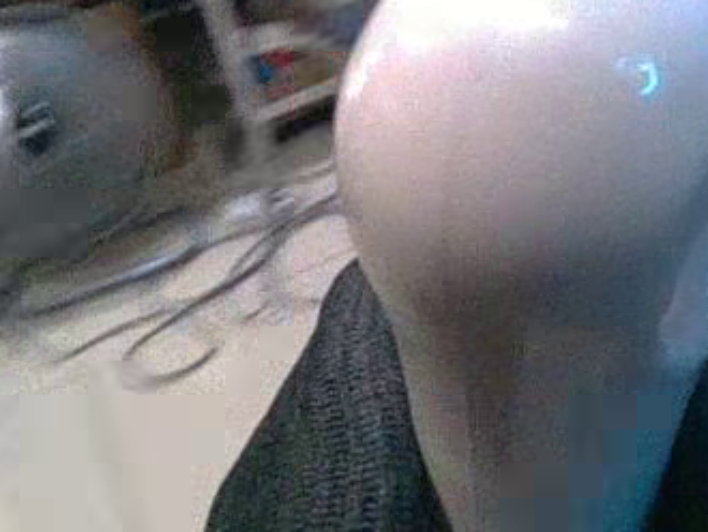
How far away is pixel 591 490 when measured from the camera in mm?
61

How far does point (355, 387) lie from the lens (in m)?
0.066

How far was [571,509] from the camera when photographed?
62 mm

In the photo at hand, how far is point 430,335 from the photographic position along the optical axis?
5.7cm

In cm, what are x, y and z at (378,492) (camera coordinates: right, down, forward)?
(0.2, 1.6, 6.1)

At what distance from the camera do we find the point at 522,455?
0.194 ft

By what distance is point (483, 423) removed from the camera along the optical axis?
0.191 feet

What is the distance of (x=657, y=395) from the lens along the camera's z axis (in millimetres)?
57

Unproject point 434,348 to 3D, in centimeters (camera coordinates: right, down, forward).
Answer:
(0.5, 0.5, 5.7)

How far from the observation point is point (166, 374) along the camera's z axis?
1.348m

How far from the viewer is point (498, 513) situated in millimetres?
63
